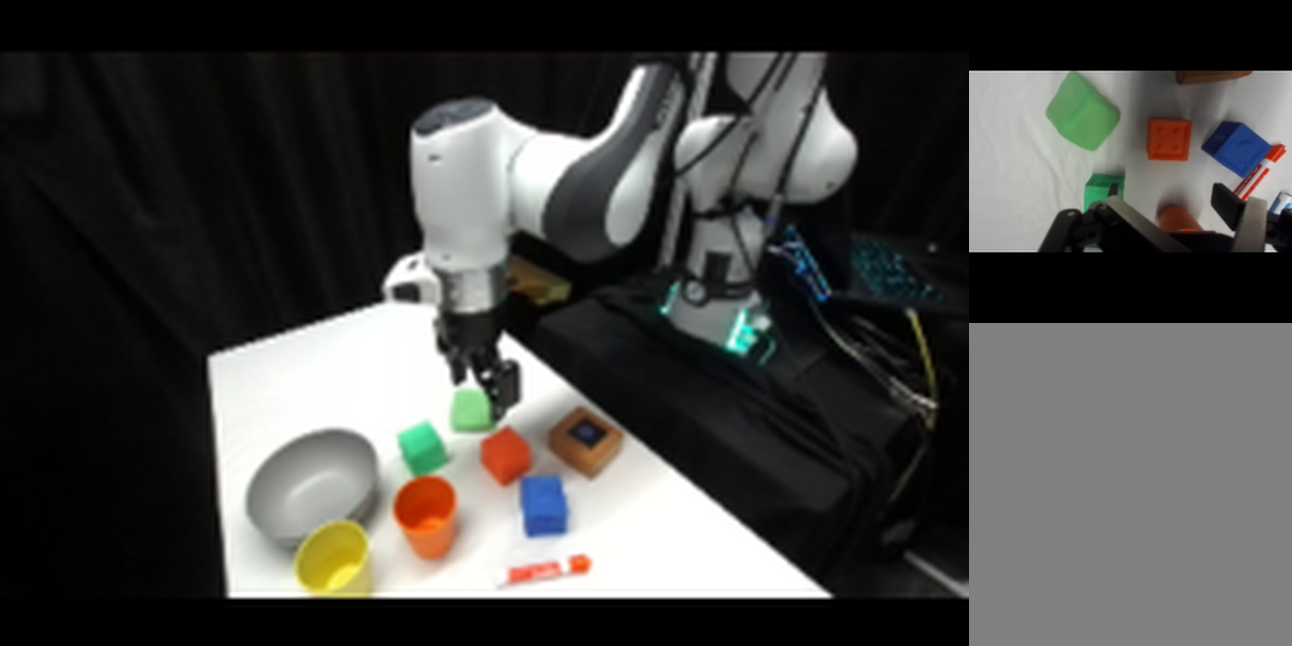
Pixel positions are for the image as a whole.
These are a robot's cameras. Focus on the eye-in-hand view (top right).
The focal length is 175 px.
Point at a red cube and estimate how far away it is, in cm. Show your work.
Position in the image: (1168, 139)
Endpoints: (1146, 137), (1188, 140)
Size in the image = √((1188 − 1146)² + (140 − 137)²) = 42 px
Physical size ≈ 5.7 cm
Depth = focal length × physical size ÷ size in the image = 175 × 5.7 ÷ 42 = 23.8 cm
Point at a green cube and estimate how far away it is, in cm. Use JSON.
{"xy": [1103, 191], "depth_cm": 25.9}
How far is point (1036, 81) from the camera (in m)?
0.269
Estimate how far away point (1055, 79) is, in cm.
26.8
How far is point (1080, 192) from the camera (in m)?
0.317
